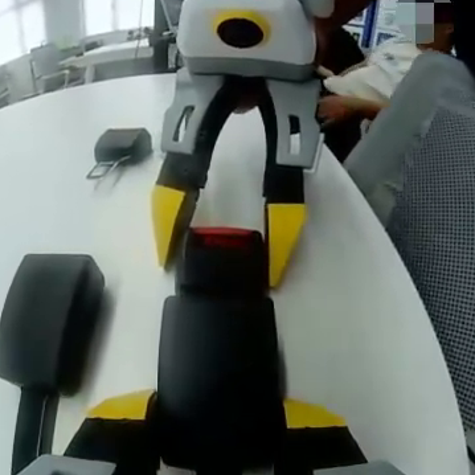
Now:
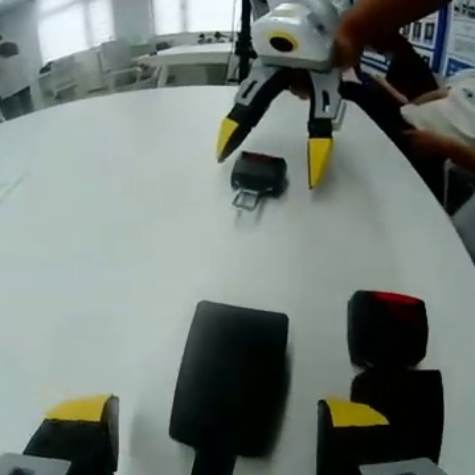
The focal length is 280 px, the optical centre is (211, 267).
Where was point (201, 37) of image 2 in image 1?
[130, 34]
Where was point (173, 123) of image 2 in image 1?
[70, 118]
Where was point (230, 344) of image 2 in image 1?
[42, 287]
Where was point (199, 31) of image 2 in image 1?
[128, 28]
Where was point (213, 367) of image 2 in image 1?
[26, 308]
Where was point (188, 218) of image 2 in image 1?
[55, 197]
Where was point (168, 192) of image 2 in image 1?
[46, 178]
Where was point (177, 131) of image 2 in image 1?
[71, 124]
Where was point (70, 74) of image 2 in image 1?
[3, 84]
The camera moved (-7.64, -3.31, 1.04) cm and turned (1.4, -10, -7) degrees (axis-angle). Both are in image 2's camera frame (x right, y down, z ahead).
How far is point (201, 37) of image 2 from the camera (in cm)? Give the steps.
Match in image 1: (130, 34)
Lens distortion: too large to triangulate
Depth ~ 286.6 cm
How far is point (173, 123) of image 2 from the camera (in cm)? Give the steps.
Match in image 1: (70, 118)
Lens distortion: too large to triangulate
Depth ~ 41.2 cm
